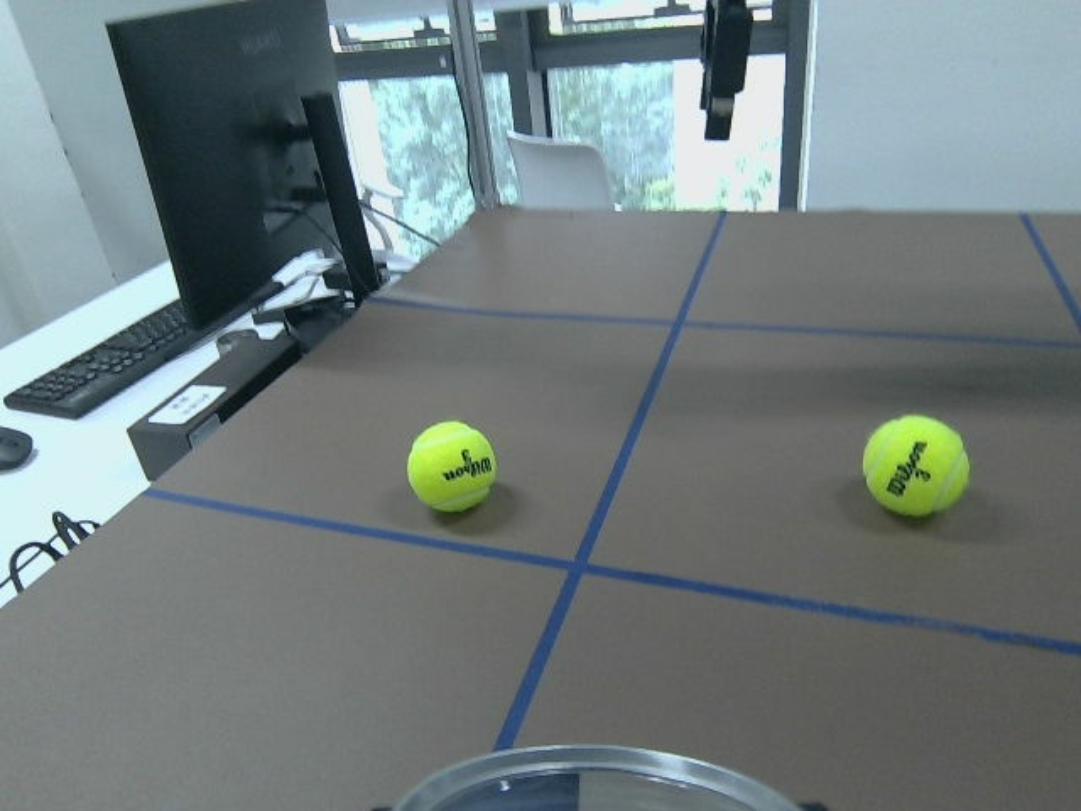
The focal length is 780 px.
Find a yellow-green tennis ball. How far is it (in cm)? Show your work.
Position in the image: (914, 455)
Endpoints: (916, 416), (916, 516)
Size in pixels = 516 - 416 = 100 px
Actual size: about 6.9 cm
Distance from the camera = focal length * actual size / size in pixels = 780 * 6.9 / 100 = 53.8 cm
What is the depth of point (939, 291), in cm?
88.1
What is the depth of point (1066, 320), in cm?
80.3
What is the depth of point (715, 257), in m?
1.031
